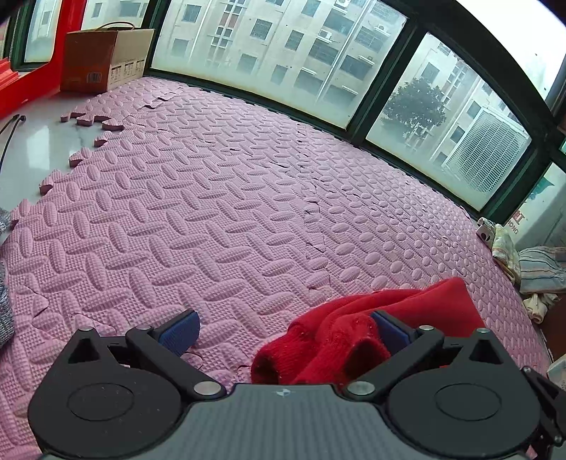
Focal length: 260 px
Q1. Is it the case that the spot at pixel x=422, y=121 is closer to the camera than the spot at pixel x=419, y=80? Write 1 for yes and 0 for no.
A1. 0

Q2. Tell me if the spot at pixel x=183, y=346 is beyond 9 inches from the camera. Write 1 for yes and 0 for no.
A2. 0

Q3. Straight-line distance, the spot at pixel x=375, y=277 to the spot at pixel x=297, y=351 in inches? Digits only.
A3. 6.8

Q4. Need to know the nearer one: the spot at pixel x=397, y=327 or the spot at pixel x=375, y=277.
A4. spot at pixel x=397, y=327

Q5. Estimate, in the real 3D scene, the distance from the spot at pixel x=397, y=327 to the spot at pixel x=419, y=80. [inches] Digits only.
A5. 26.9

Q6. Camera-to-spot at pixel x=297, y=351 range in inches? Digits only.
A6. 4.7

